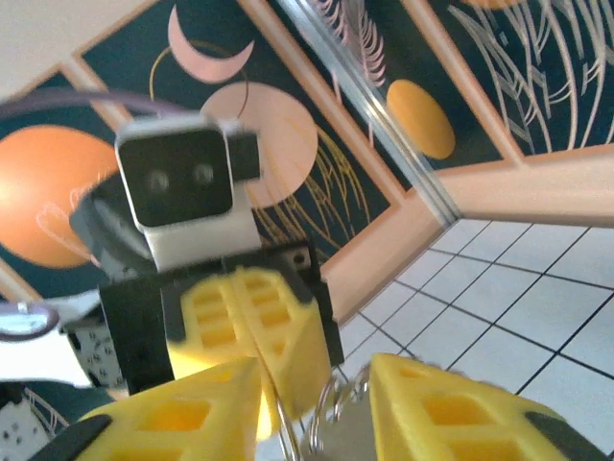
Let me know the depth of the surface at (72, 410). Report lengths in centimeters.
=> About 73.3 cm
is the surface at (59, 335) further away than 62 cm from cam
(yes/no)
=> No
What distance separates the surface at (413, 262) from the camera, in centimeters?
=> About 80.2 cm
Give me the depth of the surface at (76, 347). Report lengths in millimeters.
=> About 265 mm
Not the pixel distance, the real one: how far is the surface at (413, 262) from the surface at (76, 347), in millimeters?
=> About 662 mm
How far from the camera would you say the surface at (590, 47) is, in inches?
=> About 15.4 in
